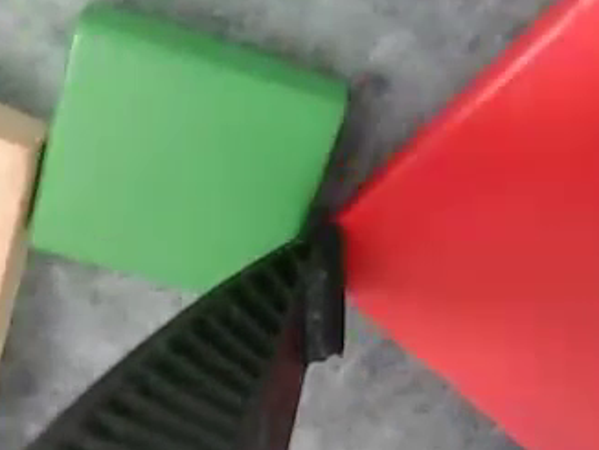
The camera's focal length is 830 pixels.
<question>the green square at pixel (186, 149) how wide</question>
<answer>0.036 meters</answer>
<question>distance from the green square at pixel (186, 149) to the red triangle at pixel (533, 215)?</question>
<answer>0.048 meters</answer>
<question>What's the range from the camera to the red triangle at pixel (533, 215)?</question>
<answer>0.115 meters</answer>
